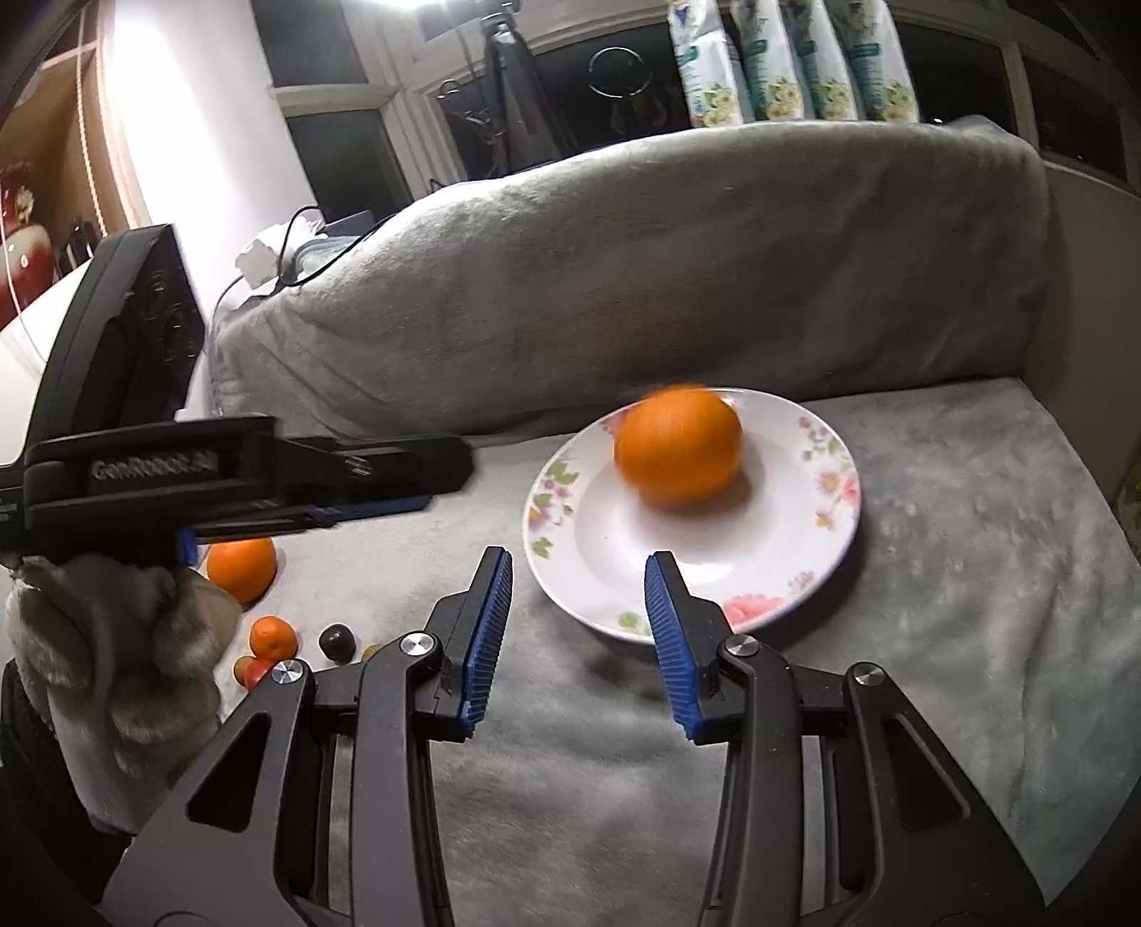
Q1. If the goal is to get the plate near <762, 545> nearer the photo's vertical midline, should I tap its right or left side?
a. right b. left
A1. a.

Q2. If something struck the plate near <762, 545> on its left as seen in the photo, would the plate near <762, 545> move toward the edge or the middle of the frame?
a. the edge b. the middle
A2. a.

